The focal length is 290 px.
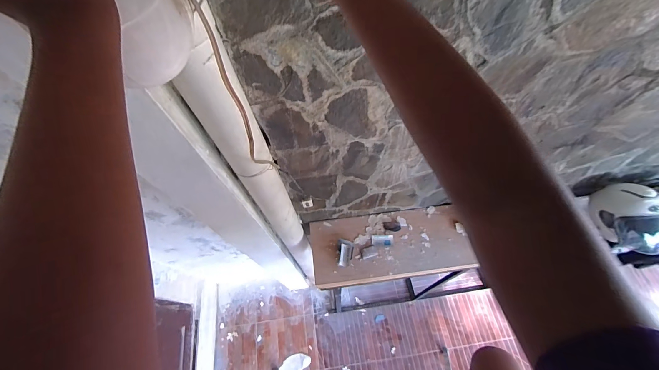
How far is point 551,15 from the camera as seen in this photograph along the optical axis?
586 mm

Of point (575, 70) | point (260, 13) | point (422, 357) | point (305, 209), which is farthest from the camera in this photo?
point (422, 357)

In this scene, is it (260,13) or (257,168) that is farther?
(257,168)

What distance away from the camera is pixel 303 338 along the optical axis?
2337mm

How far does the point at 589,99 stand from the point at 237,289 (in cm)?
249.5

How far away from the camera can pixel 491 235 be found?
0.741ft

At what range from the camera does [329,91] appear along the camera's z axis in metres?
0.687

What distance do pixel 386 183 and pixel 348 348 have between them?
171.2 centimetres

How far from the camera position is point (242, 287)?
2465 millimetres

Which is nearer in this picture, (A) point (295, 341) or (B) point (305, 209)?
(B) point (305, 209)

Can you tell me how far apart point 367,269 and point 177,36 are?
1.208m

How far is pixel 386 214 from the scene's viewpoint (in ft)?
4.654

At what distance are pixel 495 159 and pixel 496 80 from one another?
62.7 centimetres

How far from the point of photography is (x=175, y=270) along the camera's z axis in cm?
190.6

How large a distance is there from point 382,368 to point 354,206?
5.270ft

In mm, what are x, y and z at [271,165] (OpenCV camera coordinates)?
(-164, -56, 819)

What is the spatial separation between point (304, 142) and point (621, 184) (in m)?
1.704

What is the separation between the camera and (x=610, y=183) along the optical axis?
1552 mm

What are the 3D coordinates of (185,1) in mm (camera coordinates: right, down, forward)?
(-163, -209, 330)

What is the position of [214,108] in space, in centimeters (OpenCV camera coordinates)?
(-22.6, -15.0, 56.9)

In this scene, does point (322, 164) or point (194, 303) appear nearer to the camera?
point (322, 164)

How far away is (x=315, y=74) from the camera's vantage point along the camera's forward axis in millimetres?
637

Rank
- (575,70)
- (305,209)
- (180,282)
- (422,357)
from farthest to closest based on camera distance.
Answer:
1. (422,357)
2. (180,282)
3. (305,209)
4. (575,70)
